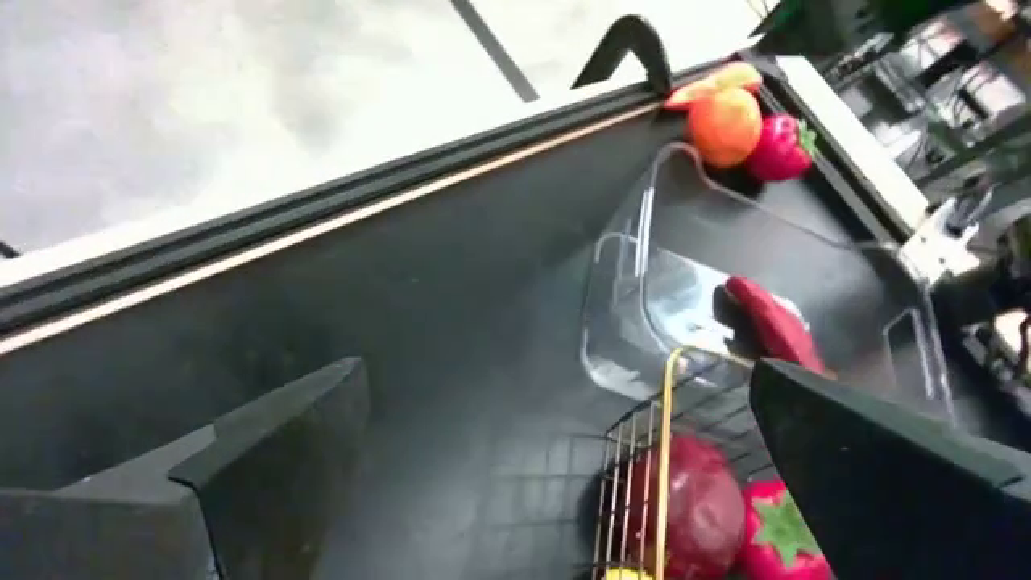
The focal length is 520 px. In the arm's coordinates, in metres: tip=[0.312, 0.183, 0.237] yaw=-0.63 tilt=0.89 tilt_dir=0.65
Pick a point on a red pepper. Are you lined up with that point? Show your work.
Red pepper: pixel (785, 339)
Going straight down, the gripper lands at: (402, 507)
Gap right in the image ~ 0.300 m
Gap up in the image ~ 0.138 m
Image right, in the arm's axes = (cos(yaw), sin(yaw)) = (cos(-0.63), sin(-0.63)) = (0.808, -0.589)
Image up, in the arm's axes = (-sin(yaw), cos(yaw)) = (0.589, 0.808)
Move = gap right * image right + gap up * image up = 0.300 * (0.808, -0.589) + 0.138 * (0.589, 0.808) = (0.324, -0.065) m
Goal = tip + move = (0.312, 0.183) + (0.324, -0.065) = (0.636, 0.118) m
Distance to move = sqrt(0.324**2 + (-0.065)**2) = 0.330 m
Lined up (within 0.02 m)? 0.330 >= 0.02, so no
